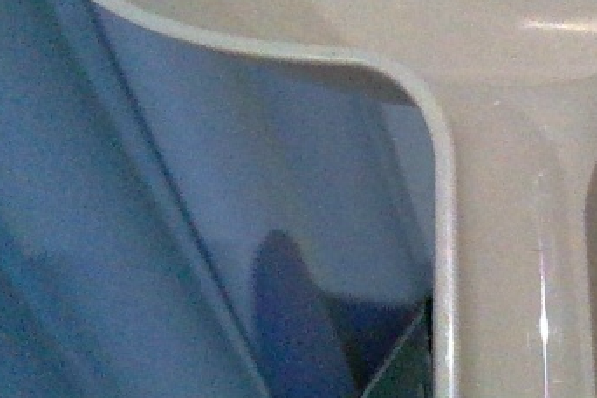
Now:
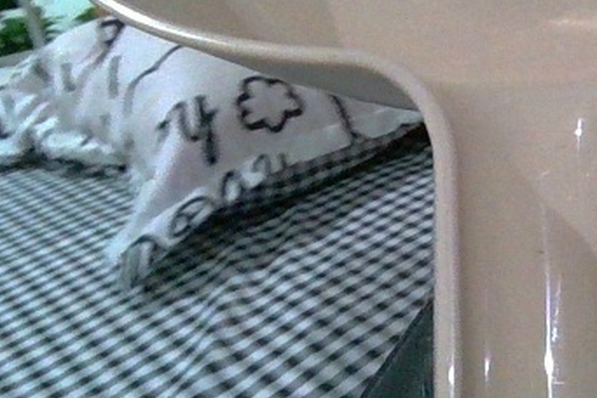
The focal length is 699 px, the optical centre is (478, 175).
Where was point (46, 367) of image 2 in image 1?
out of view
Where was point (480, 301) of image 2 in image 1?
moved
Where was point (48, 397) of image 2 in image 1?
out of view
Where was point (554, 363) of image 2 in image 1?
moved
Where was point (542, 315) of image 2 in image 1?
moved
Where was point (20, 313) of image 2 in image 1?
out of view
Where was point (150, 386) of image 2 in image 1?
out of view
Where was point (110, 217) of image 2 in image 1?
out of view
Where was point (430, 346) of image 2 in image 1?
on the gripper
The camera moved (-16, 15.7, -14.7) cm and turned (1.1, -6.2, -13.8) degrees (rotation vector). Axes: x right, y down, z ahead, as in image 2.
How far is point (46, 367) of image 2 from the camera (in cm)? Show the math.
In image 1: out of view, so can't triangulate
Estimated depth ≈ 48.4 cm
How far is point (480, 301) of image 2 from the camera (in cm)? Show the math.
In image 1: it moved, so can't triangulate
Estimated depth ≈ 8.6 cm
